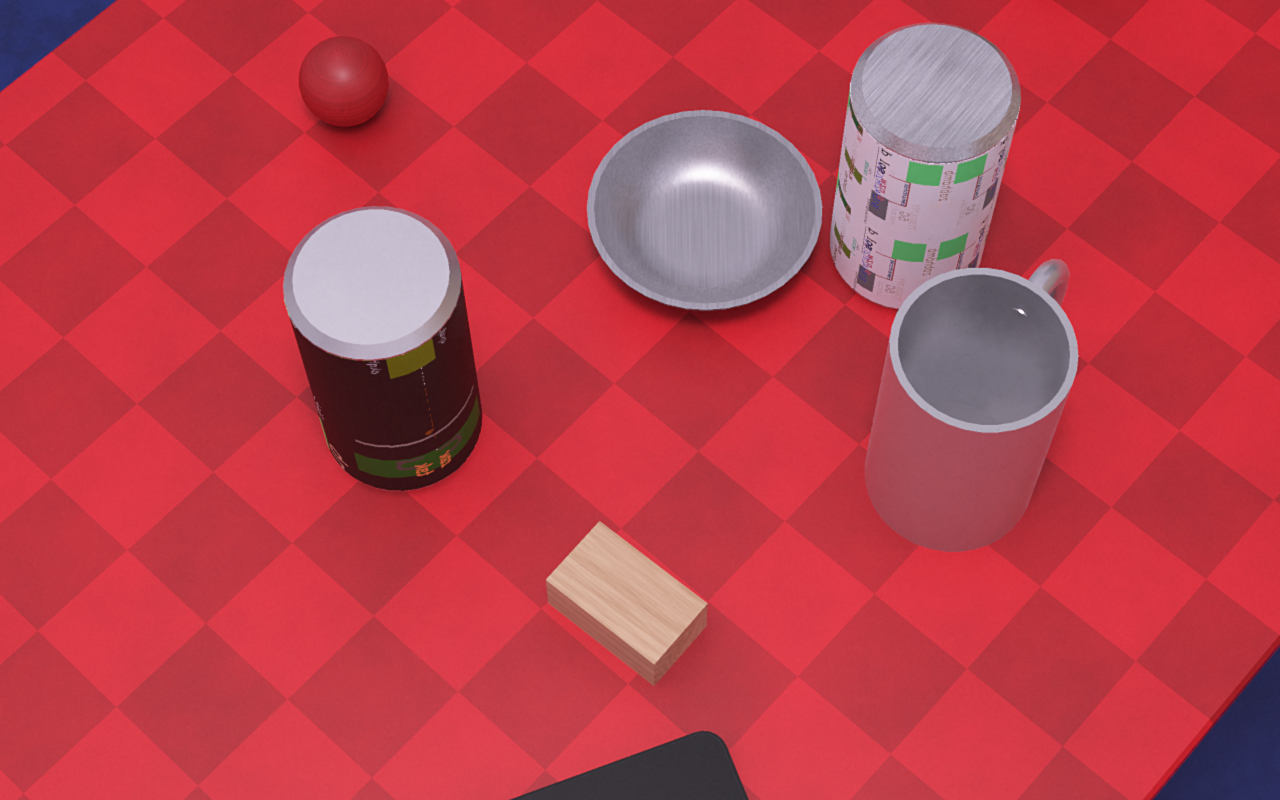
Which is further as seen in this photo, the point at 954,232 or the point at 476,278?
the point at 476,278

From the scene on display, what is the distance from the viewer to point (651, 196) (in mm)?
960

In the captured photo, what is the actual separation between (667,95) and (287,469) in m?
0.246

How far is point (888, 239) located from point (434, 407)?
198 millimetres

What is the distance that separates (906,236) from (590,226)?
137 mm

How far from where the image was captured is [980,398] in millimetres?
904

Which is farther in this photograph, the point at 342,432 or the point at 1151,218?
the point at 1151,218

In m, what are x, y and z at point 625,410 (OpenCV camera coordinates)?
(-0.006, 0.004, 0.917)

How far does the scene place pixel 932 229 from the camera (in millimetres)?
876

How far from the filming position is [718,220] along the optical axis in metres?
0.955

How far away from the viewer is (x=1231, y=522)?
35.13 inches

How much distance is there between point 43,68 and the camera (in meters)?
1.000

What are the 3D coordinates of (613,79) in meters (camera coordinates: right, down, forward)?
(-0.012, -0.146, 0.995)

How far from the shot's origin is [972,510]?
0.851 meters

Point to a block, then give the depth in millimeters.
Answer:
(626, 603), 851 millimeters

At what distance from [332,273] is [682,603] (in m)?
0.187

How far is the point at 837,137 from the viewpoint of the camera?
98.0cm

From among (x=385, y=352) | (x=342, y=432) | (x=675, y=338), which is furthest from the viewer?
(x=675, y=338)
